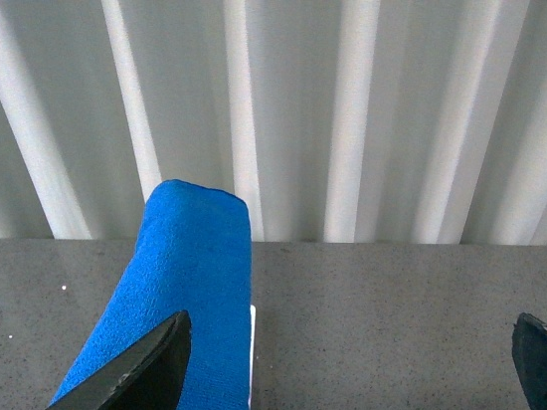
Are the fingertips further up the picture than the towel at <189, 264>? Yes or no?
No
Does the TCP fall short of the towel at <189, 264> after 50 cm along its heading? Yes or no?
No
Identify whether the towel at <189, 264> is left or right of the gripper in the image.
Left
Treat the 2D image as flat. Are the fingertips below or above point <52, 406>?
Above
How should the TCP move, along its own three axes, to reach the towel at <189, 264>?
Left by 11.3 cm, down by 11.5 cm, forward by 20.9 cm
